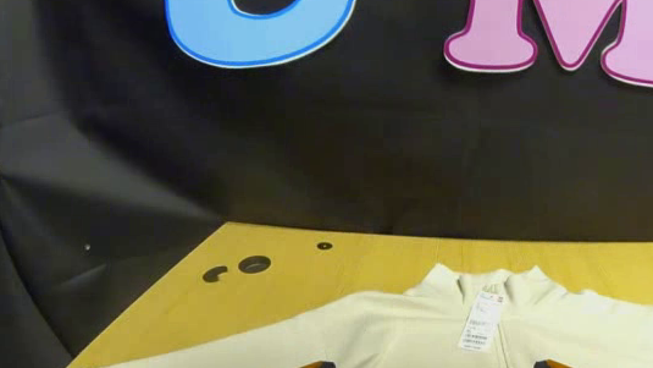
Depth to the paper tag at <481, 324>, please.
Depth: 41 centimetres.

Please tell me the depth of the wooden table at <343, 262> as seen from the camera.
Roughly 60 centimetres from the viewpoint.

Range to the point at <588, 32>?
Close to 36 centimetres.

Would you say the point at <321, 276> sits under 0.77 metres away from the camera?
yes

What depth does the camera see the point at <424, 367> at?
Roughly 36 centimetres.

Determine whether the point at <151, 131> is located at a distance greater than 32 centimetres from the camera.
yes

